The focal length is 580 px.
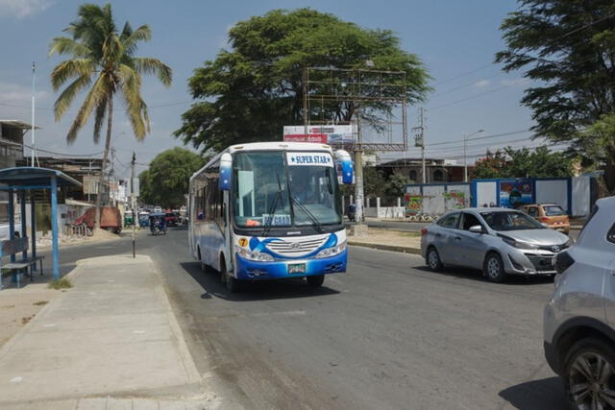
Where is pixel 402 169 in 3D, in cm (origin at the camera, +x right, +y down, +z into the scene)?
(1302, -489, 7938)

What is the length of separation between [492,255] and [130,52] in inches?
1178

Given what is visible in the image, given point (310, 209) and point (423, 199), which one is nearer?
point (310, 209)

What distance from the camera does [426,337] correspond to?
7.47 metres

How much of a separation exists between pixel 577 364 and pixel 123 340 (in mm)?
5424

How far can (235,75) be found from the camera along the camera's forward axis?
4075cm

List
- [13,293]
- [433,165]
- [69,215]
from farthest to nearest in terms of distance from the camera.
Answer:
[433,165] > [69,215] > [13,293]

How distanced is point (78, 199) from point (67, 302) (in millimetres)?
63594

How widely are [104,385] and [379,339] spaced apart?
3.46m

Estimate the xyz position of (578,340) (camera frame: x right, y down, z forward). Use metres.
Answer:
(2.02, 1.01, 4.30)

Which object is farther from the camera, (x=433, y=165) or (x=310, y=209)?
(x=433, y=165)

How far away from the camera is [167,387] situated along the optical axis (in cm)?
545

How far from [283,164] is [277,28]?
106 feet

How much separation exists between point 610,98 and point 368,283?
30922 mm

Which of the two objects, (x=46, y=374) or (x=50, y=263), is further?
(x=50, y=263)

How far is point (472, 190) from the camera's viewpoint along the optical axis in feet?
146

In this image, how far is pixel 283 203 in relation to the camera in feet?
35.6

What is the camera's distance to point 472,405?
4.97m

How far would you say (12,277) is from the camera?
575 inches

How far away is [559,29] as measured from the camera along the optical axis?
3566cm

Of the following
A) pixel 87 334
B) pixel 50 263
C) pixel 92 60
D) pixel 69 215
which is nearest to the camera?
pixel 87 334

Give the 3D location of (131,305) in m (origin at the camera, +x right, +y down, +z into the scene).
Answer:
(-3.07, 1.76, 10.05)

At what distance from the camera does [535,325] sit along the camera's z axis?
310 inches
